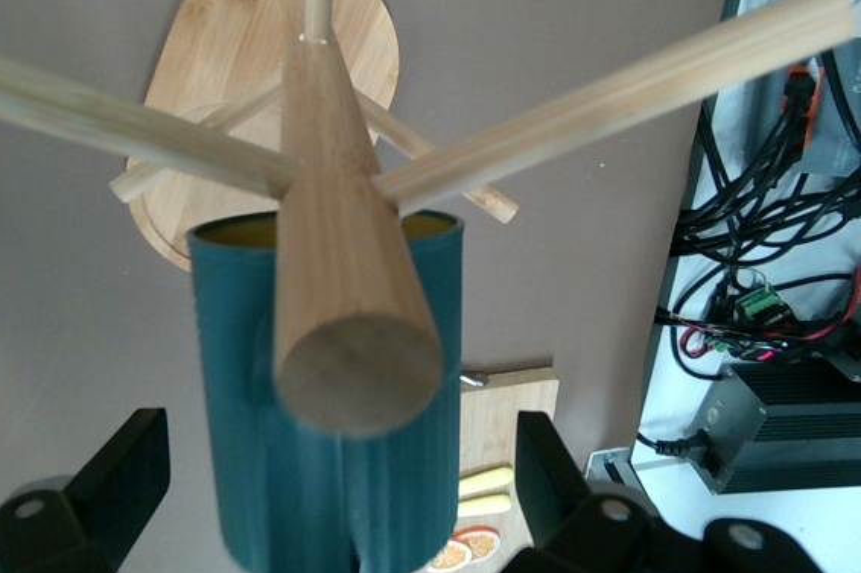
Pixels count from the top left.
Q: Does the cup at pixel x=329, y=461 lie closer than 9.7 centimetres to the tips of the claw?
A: Yes
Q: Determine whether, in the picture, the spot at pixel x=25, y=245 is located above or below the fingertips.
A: Above
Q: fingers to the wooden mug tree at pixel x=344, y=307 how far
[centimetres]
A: 10
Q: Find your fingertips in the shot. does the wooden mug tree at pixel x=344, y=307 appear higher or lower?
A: Higher
